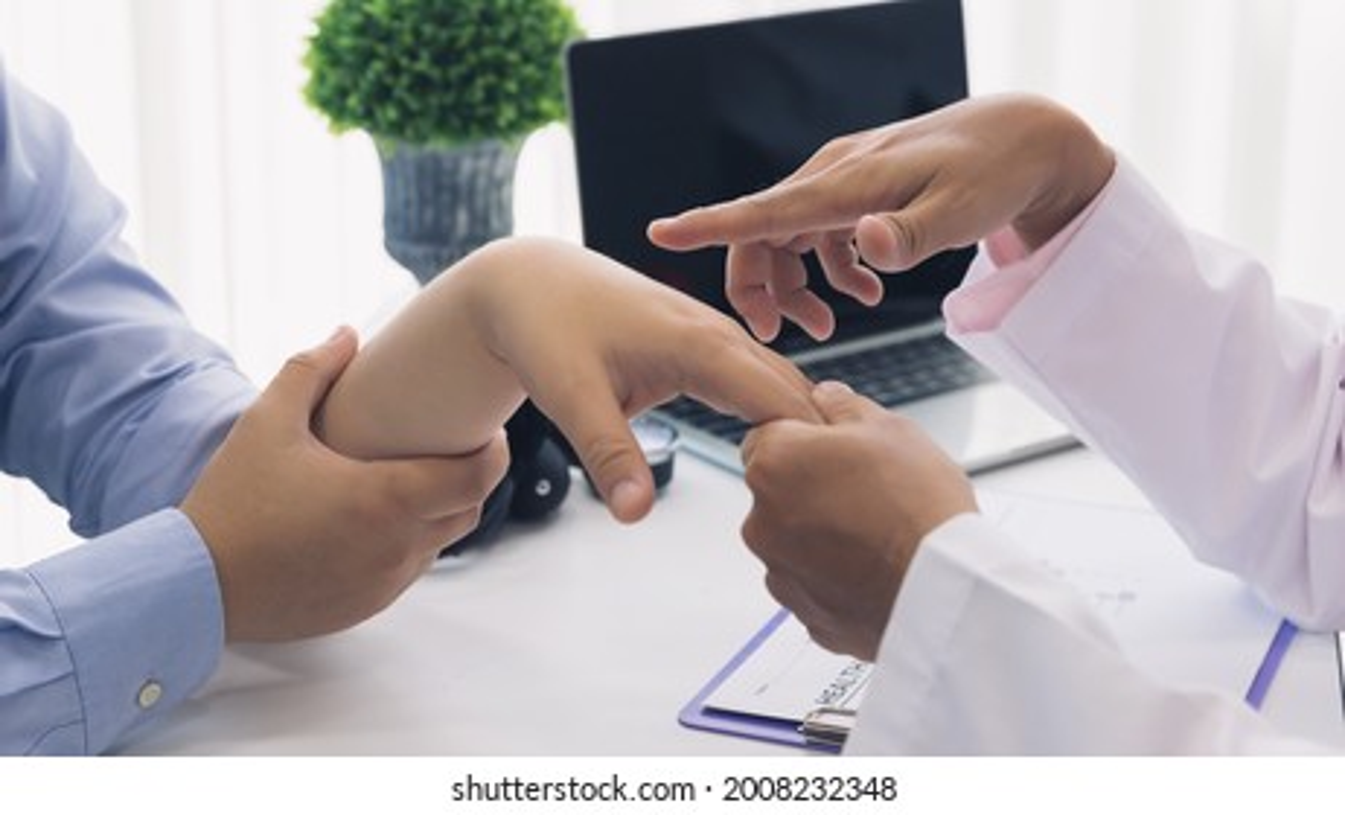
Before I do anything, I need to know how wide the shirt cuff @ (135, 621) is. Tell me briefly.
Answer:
Best guess: 0.3 ft.
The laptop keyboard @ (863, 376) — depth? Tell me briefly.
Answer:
It's 6.0 ft away.
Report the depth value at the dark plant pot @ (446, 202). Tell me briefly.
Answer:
The camera is 6.2 ft from the dark plant pot @ (446, 202).
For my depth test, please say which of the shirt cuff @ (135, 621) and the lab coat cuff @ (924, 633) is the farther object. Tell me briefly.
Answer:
The shirt cuff.
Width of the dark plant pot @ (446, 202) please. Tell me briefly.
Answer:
Close to 0.4 ft.
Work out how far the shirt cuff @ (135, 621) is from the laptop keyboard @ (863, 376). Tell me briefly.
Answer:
Close to 2.2 ft.
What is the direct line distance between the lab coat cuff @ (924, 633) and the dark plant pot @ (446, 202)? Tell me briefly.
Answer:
Looks like 2.8 ft.
